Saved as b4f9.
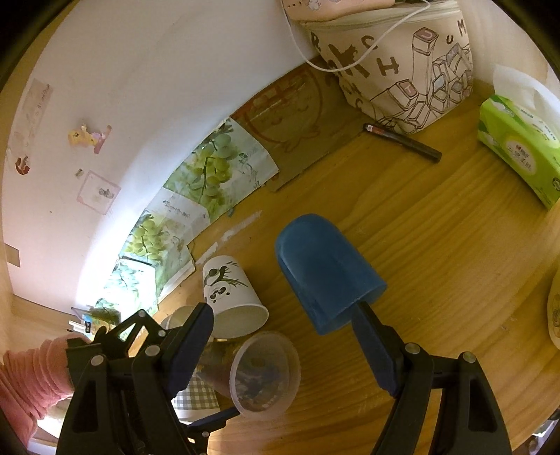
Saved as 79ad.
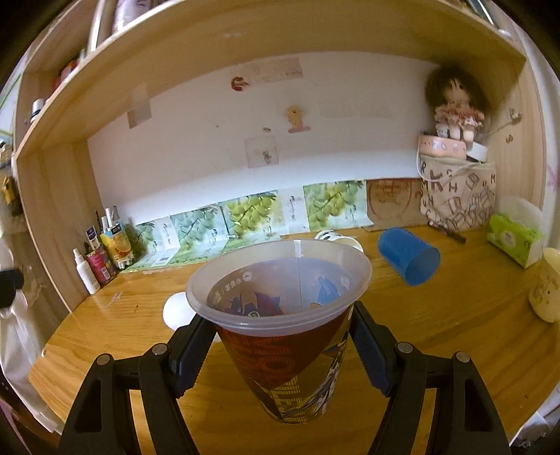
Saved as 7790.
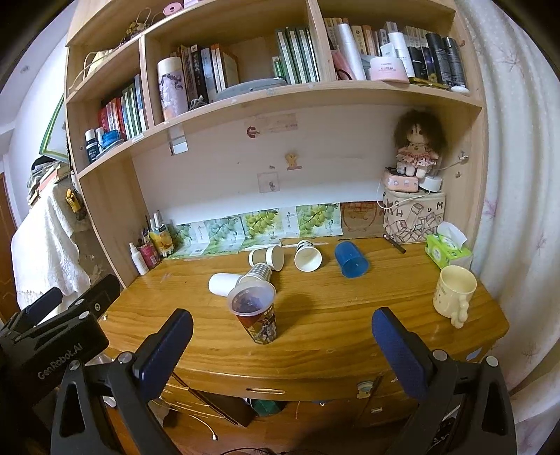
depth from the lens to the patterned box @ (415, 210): 0.554 m
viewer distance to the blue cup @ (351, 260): 0.509 m
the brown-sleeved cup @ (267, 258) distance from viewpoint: 0.578 m
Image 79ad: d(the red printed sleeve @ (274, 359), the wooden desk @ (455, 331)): 0.243 m
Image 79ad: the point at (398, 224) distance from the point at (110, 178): 0.814 m
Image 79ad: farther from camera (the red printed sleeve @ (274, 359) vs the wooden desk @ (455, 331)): the wooden desk
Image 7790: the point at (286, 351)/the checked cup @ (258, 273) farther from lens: the checked cup @ (258, 273)
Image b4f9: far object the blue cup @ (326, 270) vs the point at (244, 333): the point at (244, 333)
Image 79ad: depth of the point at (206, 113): 0.416 m
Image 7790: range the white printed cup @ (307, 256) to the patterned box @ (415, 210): 0.356 m
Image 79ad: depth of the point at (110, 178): 0.479 m
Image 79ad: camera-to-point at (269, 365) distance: 0.083 m
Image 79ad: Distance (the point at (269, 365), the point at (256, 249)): 0.075 m
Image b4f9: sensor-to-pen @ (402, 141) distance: 0.209 m
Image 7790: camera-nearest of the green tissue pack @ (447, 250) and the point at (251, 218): the green tissue pack @ (447, 250)
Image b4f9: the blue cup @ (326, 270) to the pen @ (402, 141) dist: 0.188 m
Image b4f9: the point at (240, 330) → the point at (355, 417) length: 0.165 m
